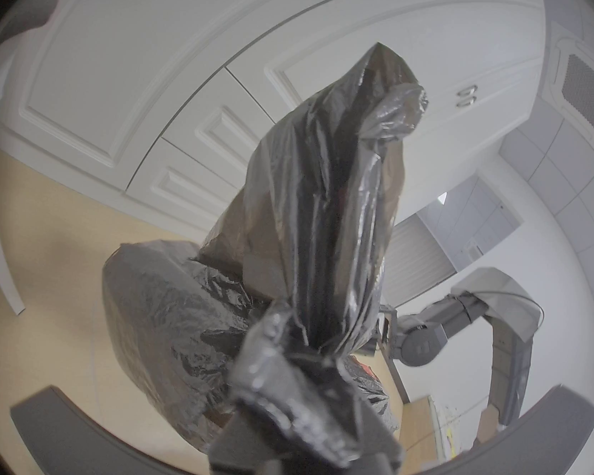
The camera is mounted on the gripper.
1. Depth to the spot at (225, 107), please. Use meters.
0.306 m
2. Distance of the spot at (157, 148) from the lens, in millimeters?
316 mm
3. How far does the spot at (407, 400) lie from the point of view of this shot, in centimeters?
140.2 cm
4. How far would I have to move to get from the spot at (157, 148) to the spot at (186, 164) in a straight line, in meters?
0.073 m
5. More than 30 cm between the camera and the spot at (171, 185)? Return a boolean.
true
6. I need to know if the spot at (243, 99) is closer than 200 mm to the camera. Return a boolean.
false
